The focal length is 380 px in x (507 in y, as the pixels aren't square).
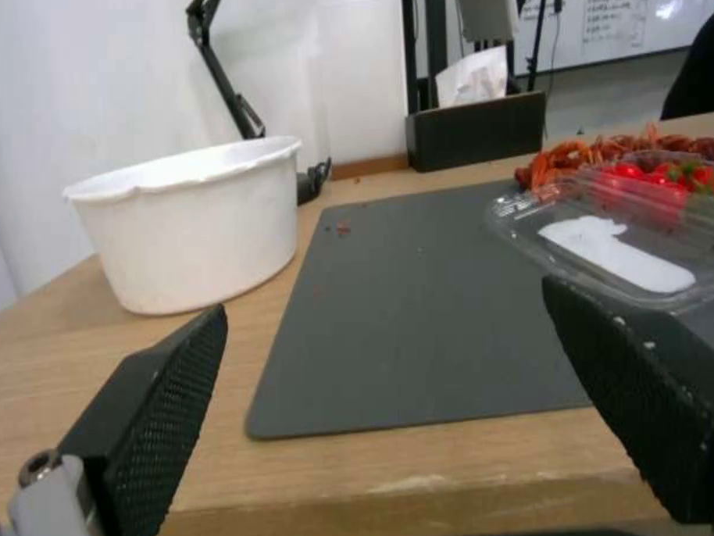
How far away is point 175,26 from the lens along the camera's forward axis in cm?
71.5

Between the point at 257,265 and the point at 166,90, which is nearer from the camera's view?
the point at 257,265

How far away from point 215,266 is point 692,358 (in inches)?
12.76

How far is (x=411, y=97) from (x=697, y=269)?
56.1 centimetres

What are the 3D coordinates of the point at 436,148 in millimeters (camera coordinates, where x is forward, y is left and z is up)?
(666, -138, 157)

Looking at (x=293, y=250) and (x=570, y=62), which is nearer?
(x=293, y=250)

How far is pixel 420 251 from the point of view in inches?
15.02

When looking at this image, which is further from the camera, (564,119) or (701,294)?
(564,119)

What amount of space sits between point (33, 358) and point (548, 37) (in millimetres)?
2793

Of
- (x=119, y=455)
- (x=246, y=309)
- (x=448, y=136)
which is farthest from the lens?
(x=448, y=136)

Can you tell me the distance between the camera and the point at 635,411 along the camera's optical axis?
8.2 cm

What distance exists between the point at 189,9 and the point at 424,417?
0.666m

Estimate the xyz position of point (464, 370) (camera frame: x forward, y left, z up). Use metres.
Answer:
(0.229, -0.064, -0.046)

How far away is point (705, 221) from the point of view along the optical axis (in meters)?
0.295

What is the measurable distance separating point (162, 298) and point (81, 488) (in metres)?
0.303

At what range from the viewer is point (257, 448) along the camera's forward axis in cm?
20.7

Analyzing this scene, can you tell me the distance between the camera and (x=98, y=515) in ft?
0.220

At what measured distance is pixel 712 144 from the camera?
1.417 ft

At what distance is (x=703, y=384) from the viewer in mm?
71

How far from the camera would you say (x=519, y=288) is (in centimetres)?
29.2

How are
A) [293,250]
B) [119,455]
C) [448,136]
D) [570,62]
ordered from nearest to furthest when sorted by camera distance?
1. [119,455]
2. [293,250]
3. [448,136]
4. [570,62]

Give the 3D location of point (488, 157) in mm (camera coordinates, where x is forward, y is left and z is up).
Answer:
(678, -233, 147)

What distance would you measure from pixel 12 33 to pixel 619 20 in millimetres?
2941
